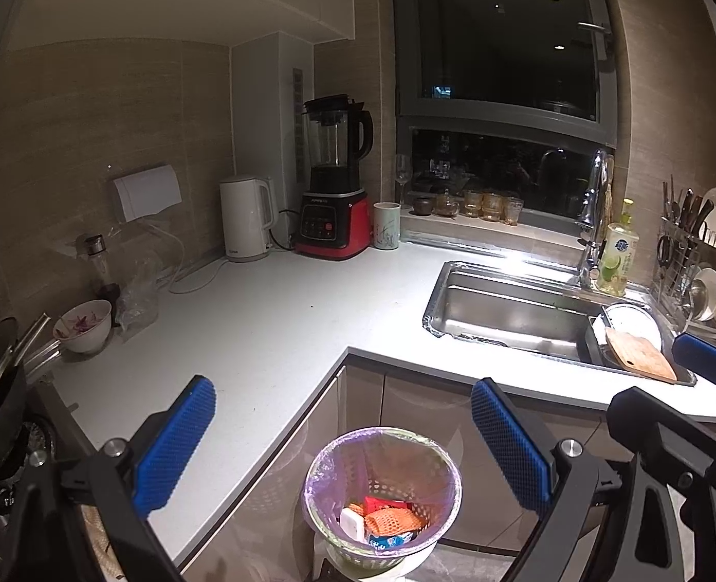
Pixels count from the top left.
depth reading for the surface at [185, 282]:
81.4 cm
the surface at [558, 258] camera depth:
88.3 cm
the surface at [586, 217] depth (from camera):
58.2 cm
greater camera distance (the surface at [387, 113], the surface at [267, 316]):
The surface at [387, 113]
estimated depth of the surface at [506, 412]:
8.7 cm
direct distance the surface at [387, 113]–the surface at [586, 217]:
71.4 cm
